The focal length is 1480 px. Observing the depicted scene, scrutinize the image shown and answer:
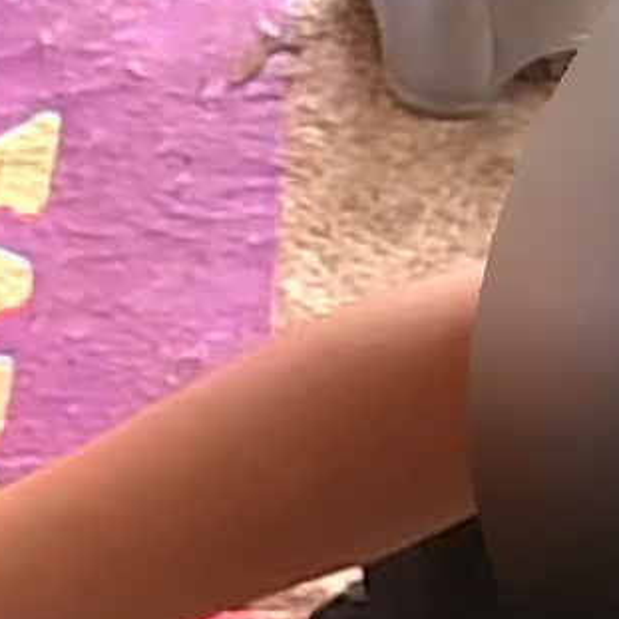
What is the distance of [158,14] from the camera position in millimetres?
1208

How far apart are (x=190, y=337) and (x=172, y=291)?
4.3 cm

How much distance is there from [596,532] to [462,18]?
0.632 metres

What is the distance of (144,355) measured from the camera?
3.246ft

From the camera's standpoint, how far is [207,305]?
100.9cm

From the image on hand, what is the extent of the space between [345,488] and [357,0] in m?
0.825

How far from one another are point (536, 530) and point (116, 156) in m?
0.663

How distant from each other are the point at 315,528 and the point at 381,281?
0.626 m

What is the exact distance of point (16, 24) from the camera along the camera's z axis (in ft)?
3.969

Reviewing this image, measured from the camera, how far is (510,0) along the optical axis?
1.042m

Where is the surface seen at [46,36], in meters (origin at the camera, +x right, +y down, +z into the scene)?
(-0.212, -0.220, 1.192)

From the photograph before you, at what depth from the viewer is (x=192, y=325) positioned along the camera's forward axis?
99.8 centimetres

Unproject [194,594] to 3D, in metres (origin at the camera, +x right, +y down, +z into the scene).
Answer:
(-0.031, 0.077, 0.398)

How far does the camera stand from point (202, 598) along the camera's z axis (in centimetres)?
40.0

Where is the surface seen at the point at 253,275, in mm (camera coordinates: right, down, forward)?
(-39, -23, 1030)

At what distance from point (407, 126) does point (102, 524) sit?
0.756 meters

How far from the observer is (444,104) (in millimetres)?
1106

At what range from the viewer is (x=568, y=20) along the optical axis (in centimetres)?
106.1
